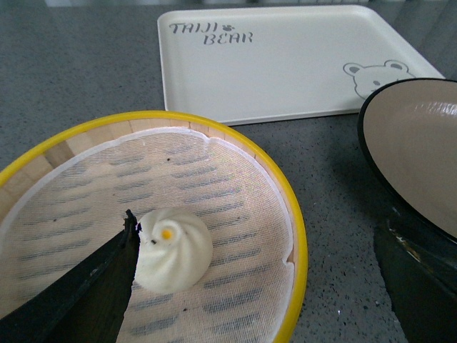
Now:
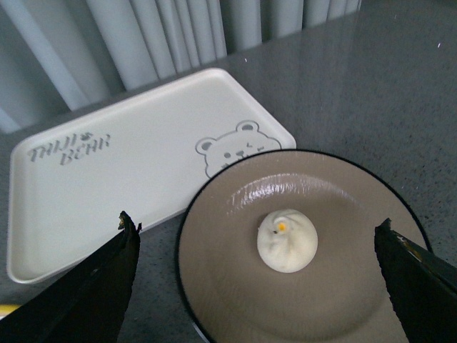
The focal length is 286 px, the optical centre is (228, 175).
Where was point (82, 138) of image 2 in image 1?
[224, 28]
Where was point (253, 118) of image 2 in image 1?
[403, 60]
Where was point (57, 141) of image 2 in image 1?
[198, 23]
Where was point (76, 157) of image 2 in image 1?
[219, 42]
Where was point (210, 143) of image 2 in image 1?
[358, 69]
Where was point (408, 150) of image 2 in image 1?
out of view
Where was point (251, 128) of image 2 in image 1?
[400, 68]
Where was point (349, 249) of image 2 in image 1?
out of view
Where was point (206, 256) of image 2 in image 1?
[381, 147]
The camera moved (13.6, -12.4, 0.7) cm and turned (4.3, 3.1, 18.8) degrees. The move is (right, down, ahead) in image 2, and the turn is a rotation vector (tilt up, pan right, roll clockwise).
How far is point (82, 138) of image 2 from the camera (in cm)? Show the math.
Same point in image 1: (224, 28)
Lens distortion: small
With the camera's turn undone = (224, 28) rotated by (-4.3, -3.1, -18.8) degrees = (167, 64)
Shift in x = 167 - 82 = 85 px
Pixels from centre = 167 - 228 = -61 px
Depth = (focal length · move right - pixels from centre · move ahead) / shift = (286 · 13.6 - (-61) · 0.7) / 85 = (3889.6 - (-42.7)) / 85 = 3932.3 / 85 = 46.3 cm
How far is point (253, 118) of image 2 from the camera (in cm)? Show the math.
Same point in image 1: (403, 60)
Lens distortion: small
With the camera's turn undone = (403, 60) rotated by (-4.3, -3.1, -18.8) degrees = (338, 42)
Shift in x = 338 - 253 = 85 px
Pixels from centre = 338 - 228 = 110 px
Depth = (focal length · move right - pixels from centre · move ahead) / shift = (286 · 13.6 - 110 · 0.7) / 85 = (3889.6 - 77) / 85 = 3812.6 / 85 = 44.9 cm
